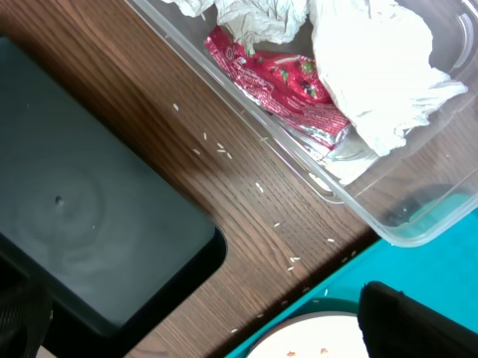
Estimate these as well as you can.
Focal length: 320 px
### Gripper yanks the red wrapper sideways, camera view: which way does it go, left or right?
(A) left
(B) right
(A)

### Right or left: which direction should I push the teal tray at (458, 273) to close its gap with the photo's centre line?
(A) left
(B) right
(A)

